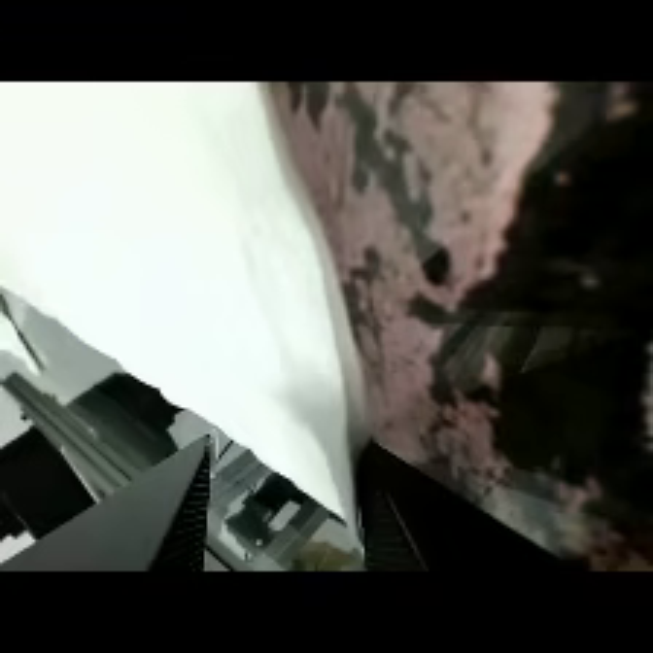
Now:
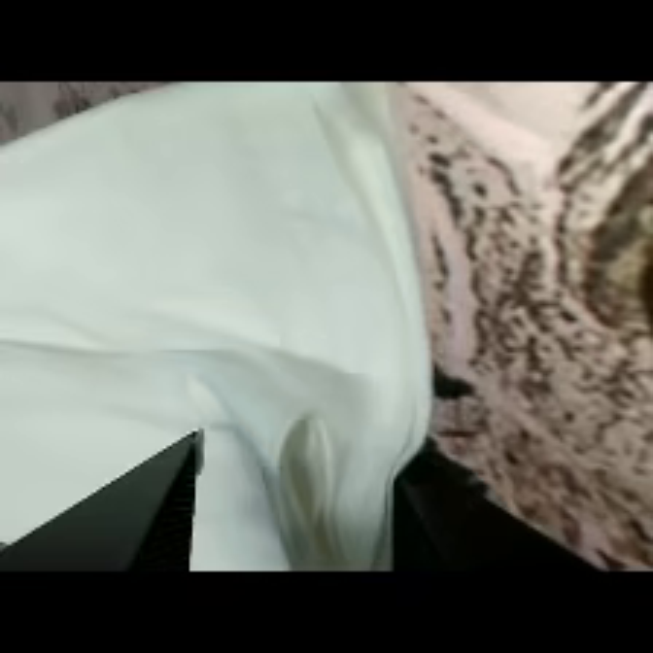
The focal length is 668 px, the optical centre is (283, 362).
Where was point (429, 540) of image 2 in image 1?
on the gripper
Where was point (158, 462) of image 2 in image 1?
on the gripper
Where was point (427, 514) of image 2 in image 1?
on the gripper
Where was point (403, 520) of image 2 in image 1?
on the gripper
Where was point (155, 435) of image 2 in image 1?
out of view
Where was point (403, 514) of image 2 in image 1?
on the gripper
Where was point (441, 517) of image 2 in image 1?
on the gripper
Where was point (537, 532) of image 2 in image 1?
on the gripper
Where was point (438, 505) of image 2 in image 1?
on the gripper
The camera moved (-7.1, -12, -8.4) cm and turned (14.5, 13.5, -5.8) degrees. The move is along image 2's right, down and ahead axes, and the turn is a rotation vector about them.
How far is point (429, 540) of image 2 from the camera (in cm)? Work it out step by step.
In image 1: it moves with the camera, so can't triangulate
Estimated depth ~ 14.8 cm
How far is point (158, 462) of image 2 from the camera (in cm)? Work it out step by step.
In image 1: it moves with the camera, so can't triangulate
Estimated depth ~ 17.1 cm
